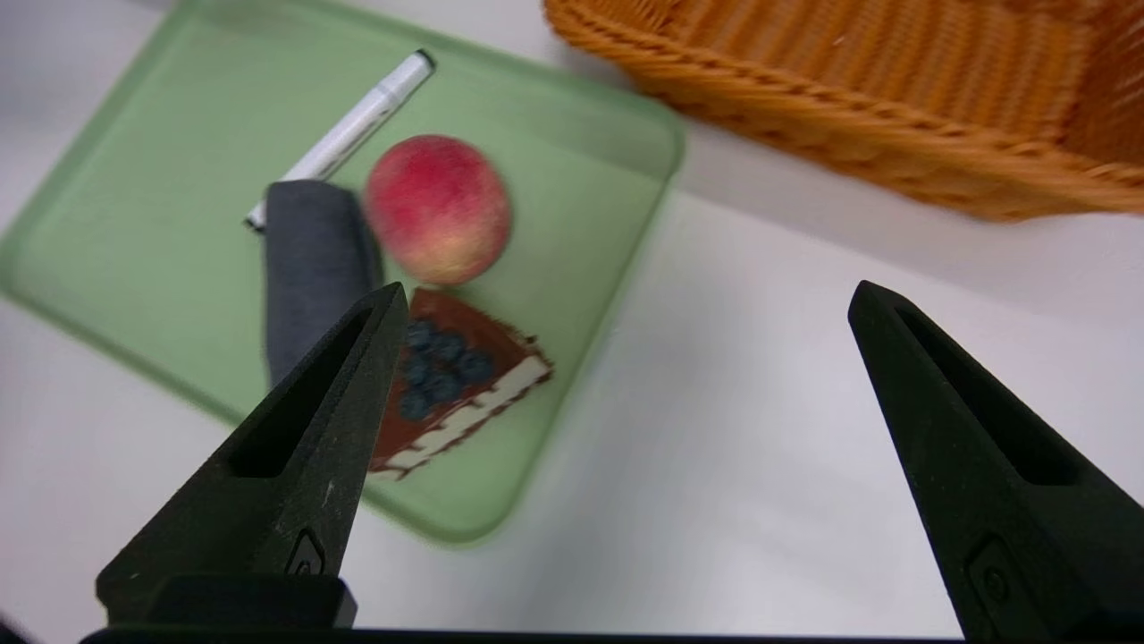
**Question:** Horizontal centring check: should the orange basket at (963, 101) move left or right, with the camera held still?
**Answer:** Left

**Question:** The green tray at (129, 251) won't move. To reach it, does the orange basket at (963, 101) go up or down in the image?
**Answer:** Down

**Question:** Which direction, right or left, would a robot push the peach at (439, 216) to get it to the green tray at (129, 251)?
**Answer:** Left

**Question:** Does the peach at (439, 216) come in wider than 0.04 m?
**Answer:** Yes

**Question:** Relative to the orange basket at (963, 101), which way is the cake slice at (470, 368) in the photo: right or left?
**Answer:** Left

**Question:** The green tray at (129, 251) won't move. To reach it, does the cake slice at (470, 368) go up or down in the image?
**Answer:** Up

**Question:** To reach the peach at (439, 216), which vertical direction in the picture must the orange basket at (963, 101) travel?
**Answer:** Down

